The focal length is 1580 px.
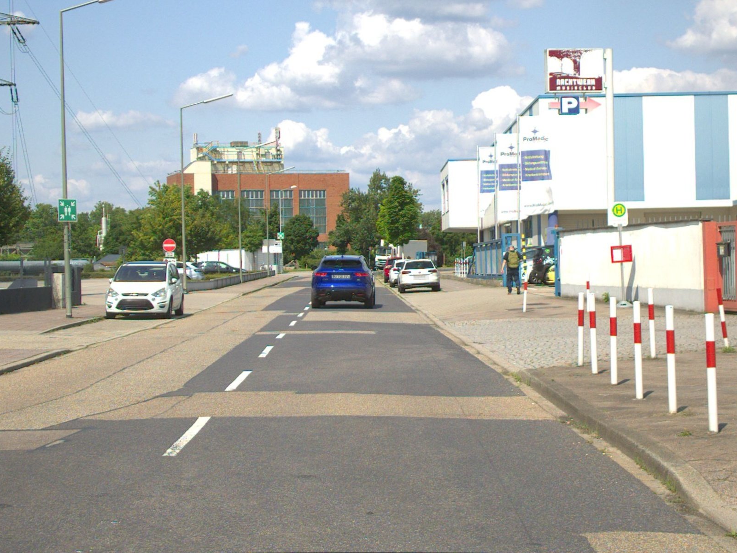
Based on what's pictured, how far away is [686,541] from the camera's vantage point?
9.09 metres

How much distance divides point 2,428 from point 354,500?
6564 mm

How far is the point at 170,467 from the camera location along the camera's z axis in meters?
12.4

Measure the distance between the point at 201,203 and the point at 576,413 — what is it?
65162 millimetres

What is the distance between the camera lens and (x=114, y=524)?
971 cm

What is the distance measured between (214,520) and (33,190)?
42209 millimetres

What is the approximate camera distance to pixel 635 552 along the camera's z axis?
29.0 feet

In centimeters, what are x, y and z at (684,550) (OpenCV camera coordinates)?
(178, 153, 890)

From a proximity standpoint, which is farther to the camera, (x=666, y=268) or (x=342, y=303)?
(x=342, y=303)

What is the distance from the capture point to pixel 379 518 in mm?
9681

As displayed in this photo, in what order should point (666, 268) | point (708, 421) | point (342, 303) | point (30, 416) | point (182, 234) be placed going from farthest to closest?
point (182, 234) → point (342, 303) → point (666, 268) → point (30, 416) → point (708, 421)

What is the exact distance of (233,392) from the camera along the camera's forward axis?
19.2 metres

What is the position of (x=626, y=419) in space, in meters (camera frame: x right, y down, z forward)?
(2.42, 1.33, 14.82)

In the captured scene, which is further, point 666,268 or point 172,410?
point 666,268

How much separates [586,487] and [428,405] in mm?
6607

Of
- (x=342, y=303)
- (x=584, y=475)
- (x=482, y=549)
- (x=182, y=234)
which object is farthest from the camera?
(x=182, y=234)

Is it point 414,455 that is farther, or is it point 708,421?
point 708,421

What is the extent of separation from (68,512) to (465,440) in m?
4.83

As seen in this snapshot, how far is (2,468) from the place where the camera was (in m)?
12.4

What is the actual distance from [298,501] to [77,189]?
108ft

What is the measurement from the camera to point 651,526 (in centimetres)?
974

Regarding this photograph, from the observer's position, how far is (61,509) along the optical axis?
1028cm

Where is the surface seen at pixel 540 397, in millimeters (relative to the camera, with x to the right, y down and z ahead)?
(2040, 1421, 18727)
